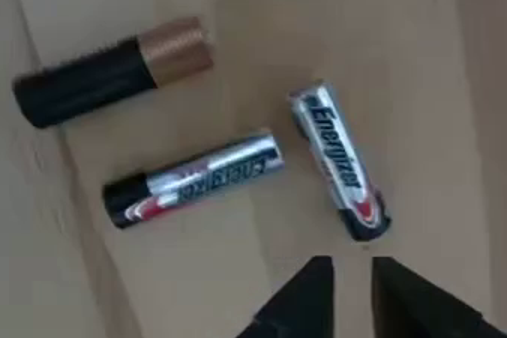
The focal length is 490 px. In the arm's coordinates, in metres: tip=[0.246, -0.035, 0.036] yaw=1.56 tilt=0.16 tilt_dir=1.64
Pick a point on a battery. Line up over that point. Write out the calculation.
Battery: at (318, 116)
Spot straight below the gripper: (311, 203)
Offset right in the picture ≈ 0.001 m
Offset up in the picture ≈ 0.029 m
Picture right, in the arm's axes = (cos(yaw), sin(yaw)) = (cos(1.56), sin(1.56)) = (0.011, 1.000)
Picture up, in the arm's axes = (-sin(yaw), cos(yaw)) = (-1.000, 0.011)
Move = offset right × picture right + offset up × picture up = 0.001 × (0.011, 1.000) + 0.029 × (-1.000, 0.011) = (-0.029, 0.001) m
Goal = tip + move = (0.246, -0.035) + (-0.029, 0.001) = (0.217, -0.034) m
Length of the move = √((-0.029)² + 0.001²) = 0.029 m
Lined up before moving (within 0.02 m)? 0.029 ≥ 0.02, so no
